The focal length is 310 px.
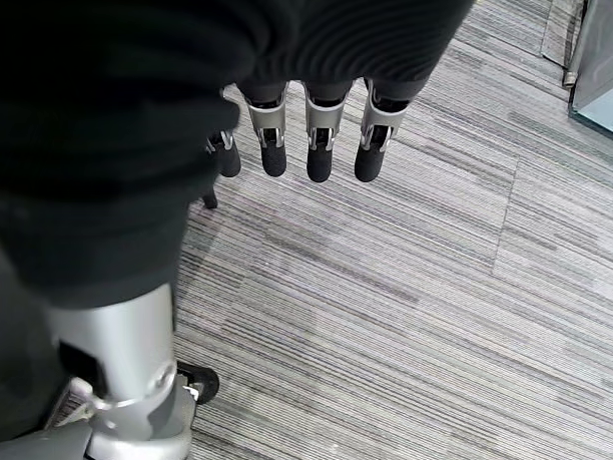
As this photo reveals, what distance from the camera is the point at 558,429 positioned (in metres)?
0.58

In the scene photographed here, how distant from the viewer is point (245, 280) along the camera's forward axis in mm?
585

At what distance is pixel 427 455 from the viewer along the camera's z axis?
537mm

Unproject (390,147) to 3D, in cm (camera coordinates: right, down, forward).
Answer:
(18.6, -18.3, 72.8)

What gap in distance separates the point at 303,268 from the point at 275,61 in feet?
1.81

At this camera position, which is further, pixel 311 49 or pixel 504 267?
pixel 504 267

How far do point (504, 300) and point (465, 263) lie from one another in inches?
4.13

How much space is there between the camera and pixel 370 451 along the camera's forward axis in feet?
1.73

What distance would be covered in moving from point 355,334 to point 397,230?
0.23 m

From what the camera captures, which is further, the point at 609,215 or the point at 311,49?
the point at 609,215

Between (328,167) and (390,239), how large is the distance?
0.50 metres

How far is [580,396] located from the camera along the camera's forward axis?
0.61 meters

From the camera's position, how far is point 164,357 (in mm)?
107

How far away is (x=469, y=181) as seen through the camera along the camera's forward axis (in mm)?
732

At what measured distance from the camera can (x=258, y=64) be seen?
6.7 centimetres

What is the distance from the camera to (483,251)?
2.237 ft

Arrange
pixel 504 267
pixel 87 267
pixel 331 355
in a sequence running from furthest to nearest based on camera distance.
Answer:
pixel 504 267, pixel 331 355, pixel 87 267

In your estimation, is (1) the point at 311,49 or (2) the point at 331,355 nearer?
(1) the point at 311,49

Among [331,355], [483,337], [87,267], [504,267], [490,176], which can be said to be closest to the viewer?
[87,267]

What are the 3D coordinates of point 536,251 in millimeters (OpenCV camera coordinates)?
(496, 47, 703)

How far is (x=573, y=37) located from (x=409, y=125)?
642 millimetres

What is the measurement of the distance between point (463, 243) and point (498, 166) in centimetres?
22.0

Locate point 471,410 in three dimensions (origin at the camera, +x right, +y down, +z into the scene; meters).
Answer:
(0.300, 0.330, 0.573)
